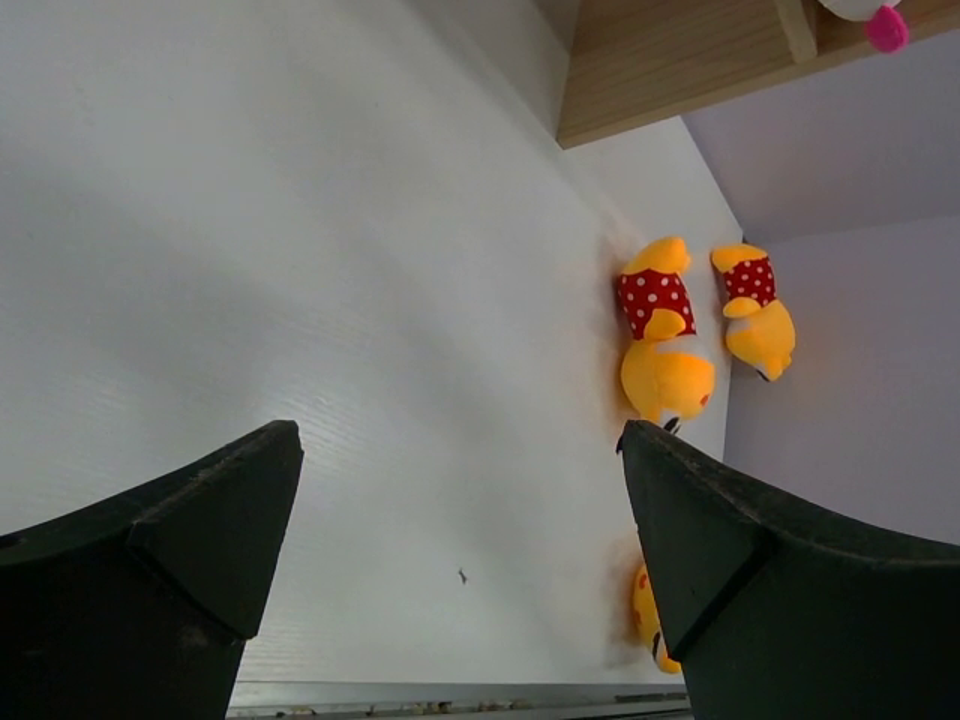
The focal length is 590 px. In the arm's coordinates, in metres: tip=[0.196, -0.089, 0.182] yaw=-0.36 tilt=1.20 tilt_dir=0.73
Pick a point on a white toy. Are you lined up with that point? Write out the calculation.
White toy: pixel (888, 33)
Going straight down, the gripper lands at: (170, 428)
Offset right in the picture ≈ 0.305 m
Offset up in the picture ≈ 0.232 m
Picture right, in the arm's axes = (cos(yaw), sin(yaw)) = (cos(-0.36), sin(-0.36)) = (0.936, -0.352)
Picture up, in the arm's axes = (-sin(yaw), cos(yaw)) = (0.352, 0.936)
Move = offset right × picture right + offset up × picture up = 0.305 × (0.936, -0.352) + 0.232 × (0.352, 0.936) = (0.367, 0.110) m
New position = tip + move = (0.196, -0.089) + (0.367, 0.110) = (0.563, 0.021) m
Length of the move = √(0.367² + 0.110²) = 0.383 m
Lined up (within 0.02 m)? 0.383 ≥ 0.02, so no
